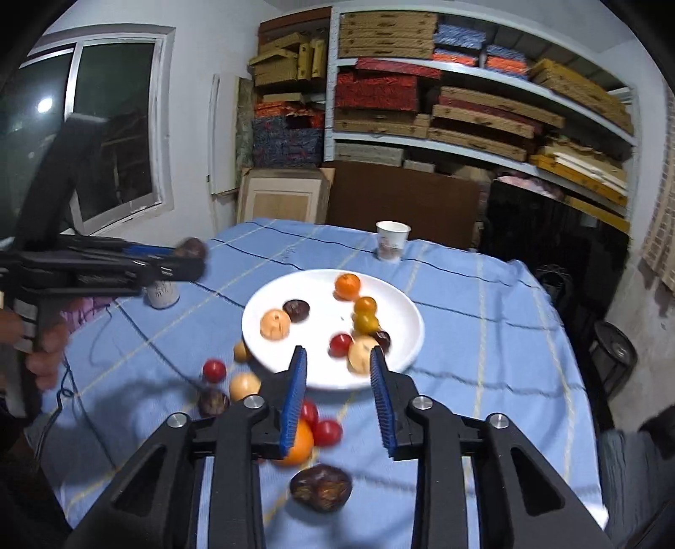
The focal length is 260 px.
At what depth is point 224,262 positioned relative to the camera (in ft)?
1.831

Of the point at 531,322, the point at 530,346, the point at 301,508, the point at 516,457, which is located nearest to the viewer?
the point at 516,457

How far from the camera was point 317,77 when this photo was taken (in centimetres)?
122.1

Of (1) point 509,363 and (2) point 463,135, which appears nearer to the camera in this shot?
(1) point 509,363

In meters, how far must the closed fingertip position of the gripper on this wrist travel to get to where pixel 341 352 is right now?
0.200

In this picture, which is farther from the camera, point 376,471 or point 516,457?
point 376,471

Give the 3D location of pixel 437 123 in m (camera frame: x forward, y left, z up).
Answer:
(1.083, -0.510, 0.855)

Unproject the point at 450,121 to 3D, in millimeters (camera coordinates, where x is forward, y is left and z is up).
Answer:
(1051, -571, 858)

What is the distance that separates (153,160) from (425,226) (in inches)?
61.50

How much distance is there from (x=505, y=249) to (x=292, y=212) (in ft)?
3.964

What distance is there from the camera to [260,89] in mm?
1371

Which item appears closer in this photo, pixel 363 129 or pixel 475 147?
pixel 475 147

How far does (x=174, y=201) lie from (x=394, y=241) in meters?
1.329

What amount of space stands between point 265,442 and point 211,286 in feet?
1.549

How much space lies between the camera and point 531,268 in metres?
1.072

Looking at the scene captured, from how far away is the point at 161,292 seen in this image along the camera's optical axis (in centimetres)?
38.7

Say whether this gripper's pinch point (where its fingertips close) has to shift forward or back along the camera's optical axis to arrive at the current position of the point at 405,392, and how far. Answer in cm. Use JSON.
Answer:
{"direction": "back", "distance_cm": 4.5}

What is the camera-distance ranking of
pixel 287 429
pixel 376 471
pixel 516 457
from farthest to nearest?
pixel 376 471 > pixel 287 429 > pixel 516 457

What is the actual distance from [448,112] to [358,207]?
2.398ft

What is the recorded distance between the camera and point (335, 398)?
28.5cm

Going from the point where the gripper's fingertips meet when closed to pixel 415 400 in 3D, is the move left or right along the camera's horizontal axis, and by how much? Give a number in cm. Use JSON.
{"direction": "right", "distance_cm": 2.3}

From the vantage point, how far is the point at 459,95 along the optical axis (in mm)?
980

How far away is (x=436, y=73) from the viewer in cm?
86.1

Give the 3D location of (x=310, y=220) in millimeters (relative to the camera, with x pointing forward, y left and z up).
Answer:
(1453, 165, 386)

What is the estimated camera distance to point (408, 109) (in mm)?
1014

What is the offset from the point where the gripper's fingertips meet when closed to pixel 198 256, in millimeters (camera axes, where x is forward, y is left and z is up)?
(50, 110, 60)

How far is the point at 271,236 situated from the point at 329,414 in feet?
1.800
